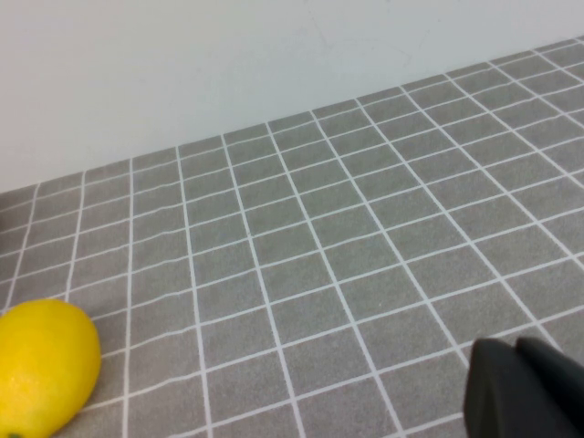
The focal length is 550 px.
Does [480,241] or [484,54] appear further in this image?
[484,54]

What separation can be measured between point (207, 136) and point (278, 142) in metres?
0.07

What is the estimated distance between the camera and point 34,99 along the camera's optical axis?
1.448 ft

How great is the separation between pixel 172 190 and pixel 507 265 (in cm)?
25.5

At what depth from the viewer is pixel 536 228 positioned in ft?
1.11

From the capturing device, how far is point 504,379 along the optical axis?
0.10m

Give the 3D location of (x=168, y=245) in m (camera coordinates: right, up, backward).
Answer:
(-0.086, -0.010, -0.389)

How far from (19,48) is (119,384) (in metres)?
0.27

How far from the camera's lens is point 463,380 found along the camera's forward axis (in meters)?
0.27

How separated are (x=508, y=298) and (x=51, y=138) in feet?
1.23

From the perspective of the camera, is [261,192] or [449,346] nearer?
[449,346]

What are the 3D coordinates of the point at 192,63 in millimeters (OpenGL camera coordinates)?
(-79, 135, -447)

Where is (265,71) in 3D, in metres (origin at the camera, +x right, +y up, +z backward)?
(-0.021, 0.133, -0.462)

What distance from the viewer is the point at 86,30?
16.38 inches

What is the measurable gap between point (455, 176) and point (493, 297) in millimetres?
113

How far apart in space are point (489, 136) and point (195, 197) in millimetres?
227

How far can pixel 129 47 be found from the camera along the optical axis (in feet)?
1.41

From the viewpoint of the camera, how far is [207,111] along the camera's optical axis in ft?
1.56

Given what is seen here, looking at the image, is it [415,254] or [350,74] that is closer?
[415,254]

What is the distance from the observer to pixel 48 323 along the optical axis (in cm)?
29.1

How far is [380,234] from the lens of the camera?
14.09 inches
